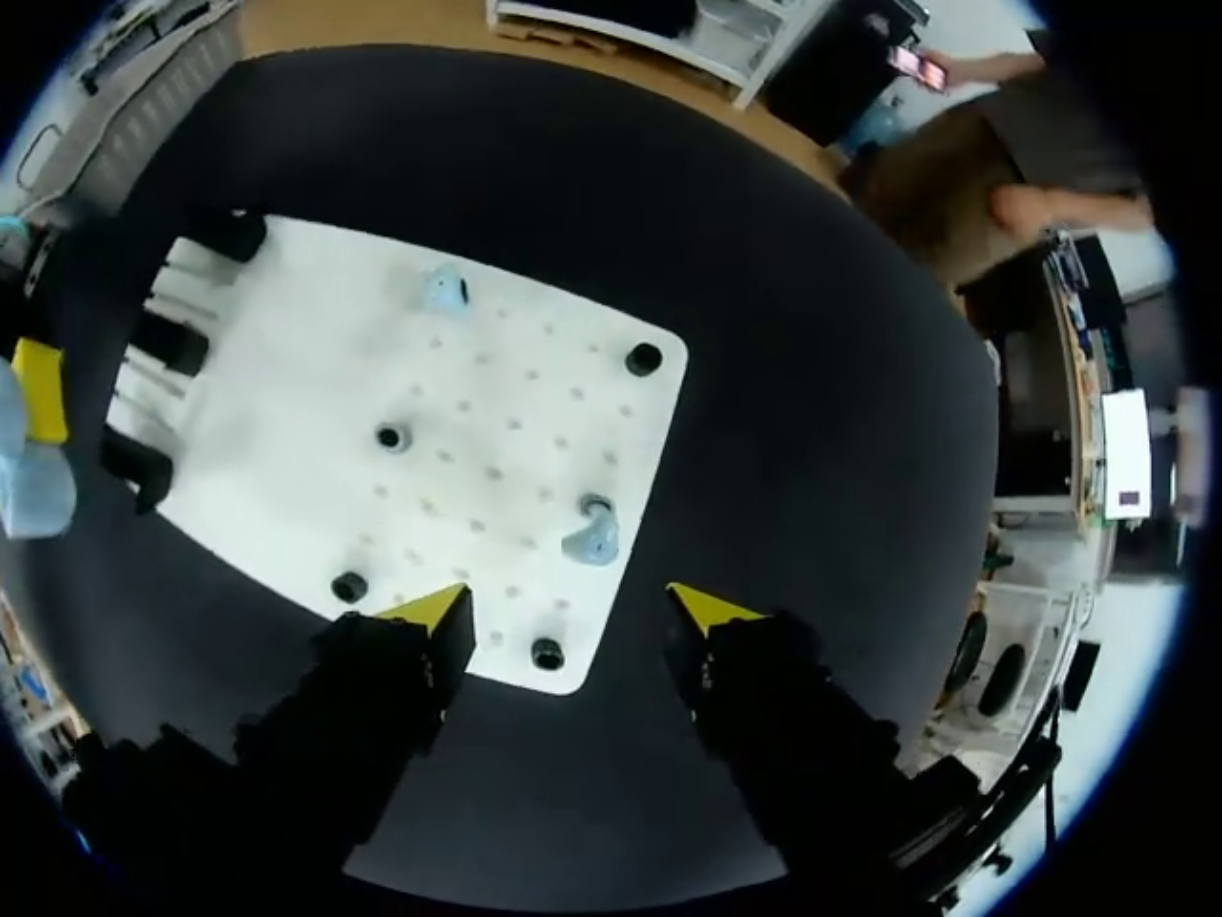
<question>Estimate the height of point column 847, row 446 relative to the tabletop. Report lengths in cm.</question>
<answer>Its height is 0.0 cm.</answer>
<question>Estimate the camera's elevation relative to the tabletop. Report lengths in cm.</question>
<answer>It's 16.0 cm up.</answer>
